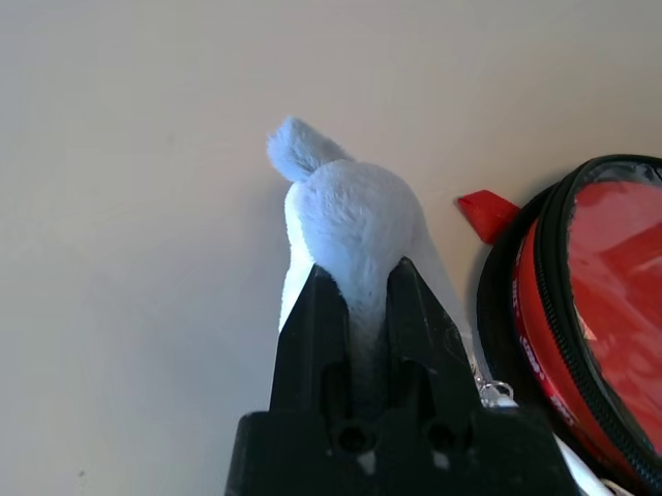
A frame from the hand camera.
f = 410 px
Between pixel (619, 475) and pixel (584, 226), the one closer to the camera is pixel (619, 475).
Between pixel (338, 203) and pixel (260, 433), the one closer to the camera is pixel (260, 433).
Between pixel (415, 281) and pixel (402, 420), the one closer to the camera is pixel (402, 420).
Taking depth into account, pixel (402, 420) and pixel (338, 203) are 64 mm apart.
